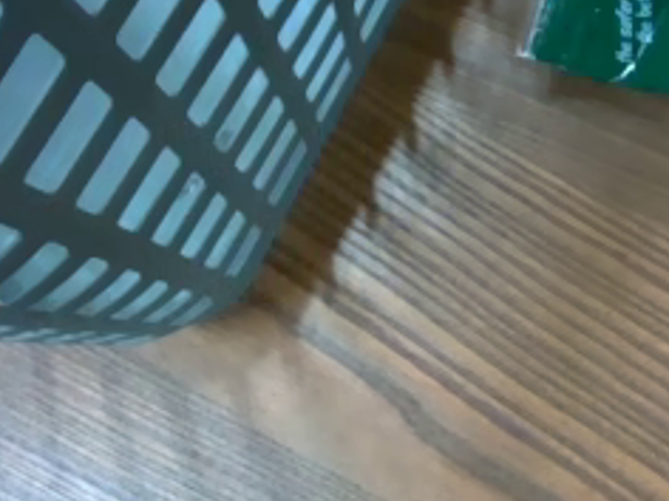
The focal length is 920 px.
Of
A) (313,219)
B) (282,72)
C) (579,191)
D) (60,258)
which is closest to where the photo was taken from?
(60,258)

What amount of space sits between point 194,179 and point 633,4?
0.679 ft

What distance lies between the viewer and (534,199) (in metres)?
0.38

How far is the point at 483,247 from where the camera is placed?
383mm

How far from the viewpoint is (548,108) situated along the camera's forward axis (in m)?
0.39

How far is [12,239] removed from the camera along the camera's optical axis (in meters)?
0.22

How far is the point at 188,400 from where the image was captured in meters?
0.40

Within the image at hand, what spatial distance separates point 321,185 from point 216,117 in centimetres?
13.5

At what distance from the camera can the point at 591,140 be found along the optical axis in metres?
0.38

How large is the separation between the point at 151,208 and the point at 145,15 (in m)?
0.06

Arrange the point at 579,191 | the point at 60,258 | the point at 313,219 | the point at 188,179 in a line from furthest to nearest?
the point at 313,219 → the point at 579,191 → the point at 188,179 → the point at 60,258

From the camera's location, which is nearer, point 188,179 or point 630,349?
point 188,179

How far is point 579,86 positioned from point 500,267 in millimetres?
87

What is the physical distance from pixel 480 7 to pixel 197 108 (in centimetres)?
19.1

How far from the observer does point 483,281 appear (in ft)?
1.25

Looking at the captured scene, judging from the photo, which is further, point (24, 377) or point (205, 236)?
point (24, 377)

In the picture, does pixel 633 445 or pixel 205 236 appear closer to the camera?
pixel 205 236

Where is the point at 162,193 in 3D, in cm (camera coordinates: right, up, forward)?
(-4.5, 1.5, 26.8)

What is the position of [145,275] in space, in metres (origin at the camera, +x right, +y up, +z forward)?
(-0.053, -0.008, 0.290)

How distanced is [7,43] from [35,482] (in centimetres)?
26.6

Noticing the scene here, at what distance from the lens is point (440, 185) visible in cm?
39.4

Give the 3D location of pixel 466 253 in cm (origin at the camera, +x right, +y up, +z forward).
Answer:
(5.6, -0.1, 38.4)

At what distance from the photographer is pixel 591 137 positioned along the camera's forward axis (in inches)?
15.04
